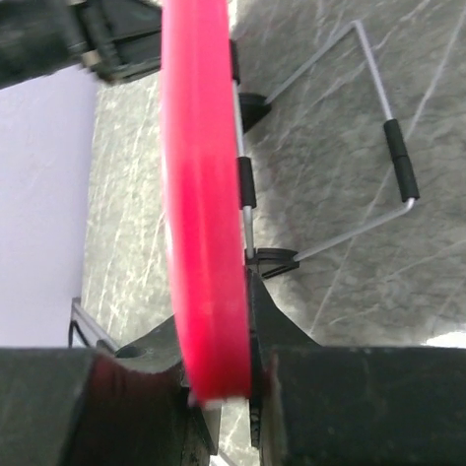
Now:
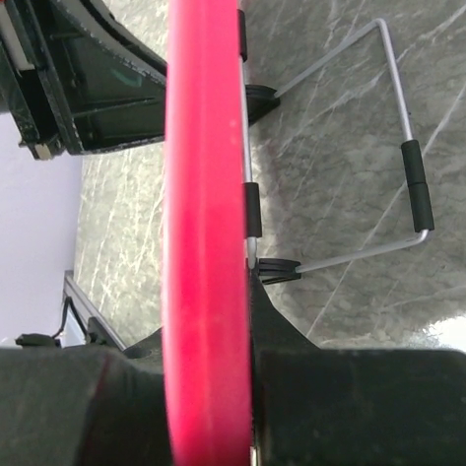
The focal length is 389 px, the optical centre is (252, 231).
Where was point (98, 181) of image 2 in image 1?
[103, 205]
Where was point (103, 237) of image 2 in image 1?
[110, 258]
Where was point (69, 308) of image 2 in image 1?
[75, 332]
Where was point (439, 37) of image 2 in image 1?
[419, 16]
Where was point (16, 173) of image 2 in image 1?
[24, 202]
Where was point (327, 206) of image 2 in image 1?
[327, 188]
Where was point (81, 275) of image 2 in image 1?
[88, 300]
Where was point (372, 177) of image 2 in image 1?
[368, 153]
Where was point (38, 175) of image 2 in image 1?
[47, 205]
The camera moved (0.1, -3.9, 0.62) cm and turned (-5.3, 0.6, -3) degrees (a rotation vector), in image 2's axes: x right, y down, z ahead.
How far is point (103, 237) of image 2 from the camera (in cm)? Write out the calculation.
Match in image 1: (110, 258)
Lens distortion: small
With the camera's turn undone = (110, 258) rotated by (5.3, -0.6, 3) degrees = (105, 214)
Shift in y = 214 - 237 = -23 px
Pixels from centre = 214 - 231 = -17 px
Depth = (focal length · move down - pixels from centre · move ahead) / shift = (389 · (-3.9) - (-17) · 0.62) / (-23) = (-1517.1 - (-10.54)) / (-23) = -1506.56 / (-23) = 65.5 cm
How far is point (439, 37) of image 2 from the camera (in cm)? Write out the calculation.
Match in image 1: (419, 16)
Lens distortion: small
With the camera's turn undone = (419, 16) rotated by (5.3, -0.6, 3) degrees = (436, -23)
Shift in y = -23 - 37 = -60 px
Pixels from centre = -23 - 231 = -254 px
Depth = (focal length · move down - pixels from centre · move ahead) / shift = (389 · (-3.9) - (-254) · 0.62) / (-60) = (-1517.1 - (-157.48)) / (-60) = -1359.62 / (-60) = 22.7 cm
